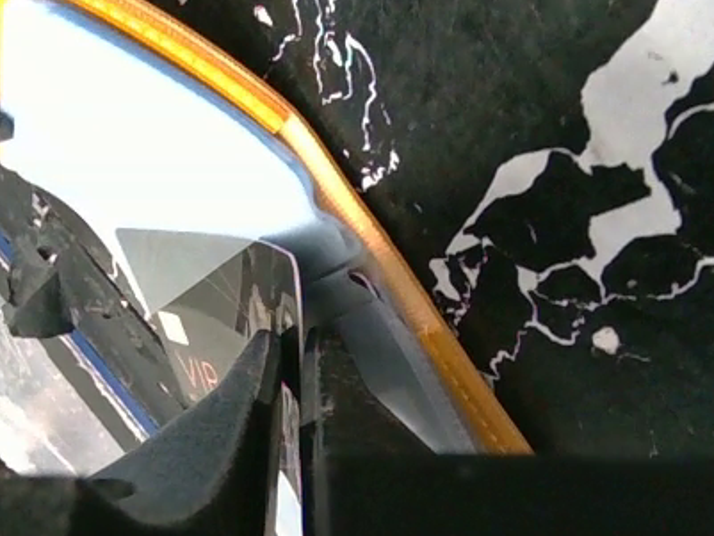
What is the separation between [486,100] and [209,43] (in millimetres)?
58

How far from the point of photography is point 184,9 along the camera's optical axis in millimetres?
136

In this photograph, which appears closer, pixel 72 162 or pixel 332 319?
pixel 332 319

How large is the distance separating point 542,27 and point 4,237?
273mm

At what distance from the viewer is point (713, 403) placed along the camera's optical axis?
0.104m

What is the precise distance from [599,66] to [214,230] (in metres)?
0.094

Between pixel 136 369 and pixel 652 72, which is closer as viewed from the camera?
pixel 652 72

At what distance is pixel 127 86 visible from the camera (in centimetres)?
13.2

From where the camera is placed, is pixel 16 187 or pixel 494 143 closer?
pixel 494 143

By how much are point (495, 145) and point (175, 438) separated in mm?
56

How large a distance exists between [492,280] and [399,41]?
0.039 m

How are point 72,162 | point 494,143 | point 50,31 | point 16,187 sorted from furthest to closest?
point 16,187 → point 72,162 → point 50,31 → point 494,143

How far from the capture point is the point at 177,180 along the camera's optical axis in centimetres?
15.4

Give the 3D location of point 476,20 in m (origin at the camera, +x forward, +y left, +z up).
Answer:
(0.096, -0.015, 0.031)

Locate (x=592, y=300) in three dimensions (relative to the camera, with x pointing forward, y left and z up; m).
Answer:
(0.109, -0.033, -0.004)

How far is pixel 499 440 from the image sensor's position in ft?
0.448

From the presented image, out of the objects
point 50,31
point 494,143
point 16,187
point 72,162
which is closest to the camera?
point 494,143

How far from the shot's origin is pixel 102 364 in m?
0.303

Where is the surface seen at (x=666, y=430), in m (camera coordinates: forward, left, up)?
(0.112, -0.044, -0.023)

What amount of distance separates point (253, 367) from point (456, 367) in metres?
0.036

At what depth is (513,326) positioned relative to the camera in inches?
4.81

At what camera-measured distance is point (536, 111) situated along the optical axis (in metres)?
0.097

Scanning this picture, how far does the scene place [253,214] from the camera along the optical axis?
146 millimetres
